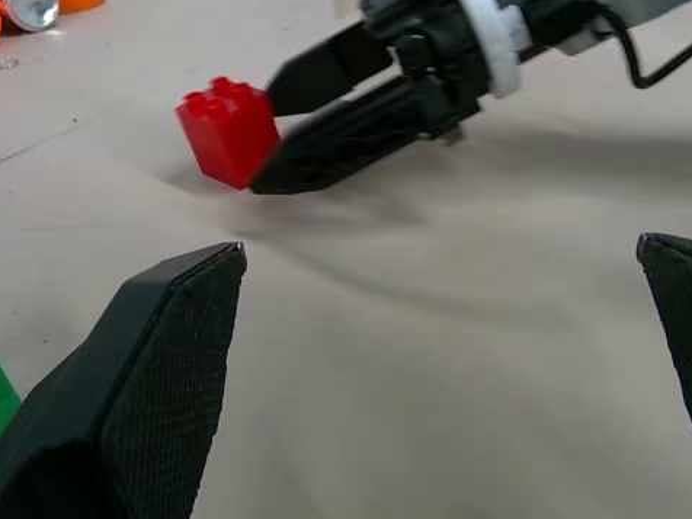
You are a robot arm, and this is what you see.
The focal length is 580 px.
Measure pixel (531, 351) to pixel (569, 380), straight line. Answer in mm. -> The direct distance between pixel (531, 351) and pixel (569, 380) works out to 15 millimeters.
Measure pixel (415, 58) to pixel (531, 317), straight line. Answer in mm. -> The direct distance between pixel (415, 58) and pixel (531, 317) works out to 100 millimeters.
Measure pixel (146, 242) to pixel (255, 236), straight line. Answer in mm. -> The direct distance between pixel (146, 242) and pixel (255, 236) works out to 44 millimeters.
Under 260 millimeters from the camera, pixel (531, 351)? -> yep
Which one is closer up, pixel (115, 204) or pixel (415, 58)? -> The nearer to the camera, of pixel (115, 204) and pixel (415, 58), is pixel (415, 58).
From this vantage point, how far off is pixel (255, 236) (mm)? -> The range from the camera to pixel (255, 236) is 235 millimeters.
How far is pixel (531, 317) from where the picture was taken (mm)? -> Looking through the camera, pixel (531, 317) is about 185 millimeters away.
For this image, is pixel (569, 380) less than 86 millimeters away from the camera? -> nope
